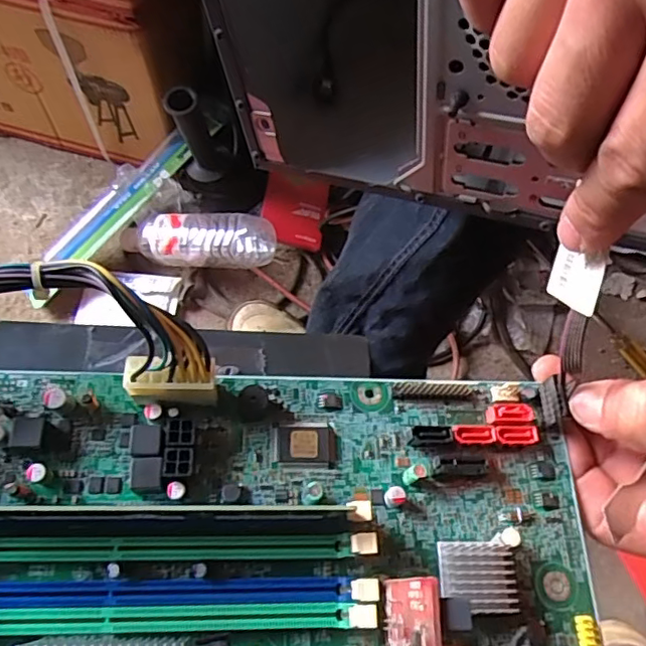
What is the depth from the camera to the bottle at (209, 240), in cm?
76.1
